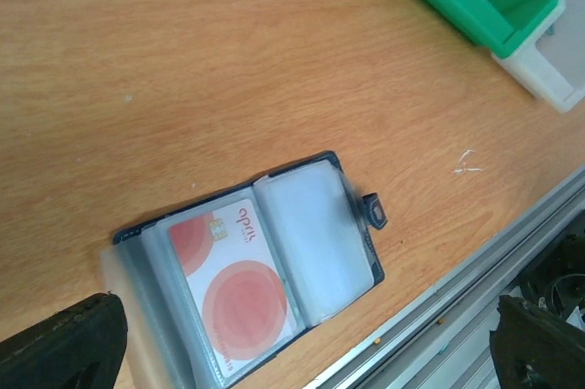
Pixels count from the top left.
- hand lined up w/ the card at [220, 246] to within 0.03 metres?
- No
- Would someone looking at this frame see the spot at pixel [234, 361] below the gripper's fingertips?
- Yes
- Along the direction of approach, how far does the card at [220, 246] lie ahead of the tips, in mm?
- 109 millimetres
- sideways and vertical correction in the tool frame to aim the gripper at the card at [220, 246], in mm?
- Left: 50 millimetres, then down: 58 millimetres
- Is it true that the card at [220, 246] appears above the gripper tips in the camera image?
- Yes
